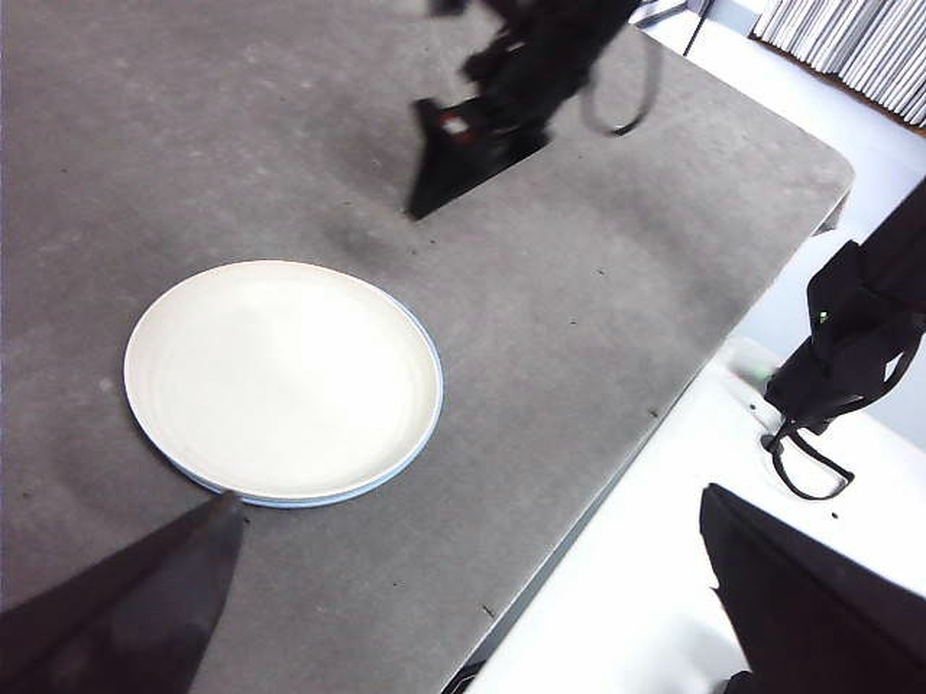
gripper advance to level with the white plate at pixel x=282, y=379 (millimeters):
327
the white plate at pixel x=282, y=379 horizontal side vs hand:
left
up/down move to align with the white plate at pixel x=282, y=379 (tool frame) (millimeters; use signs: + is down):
115
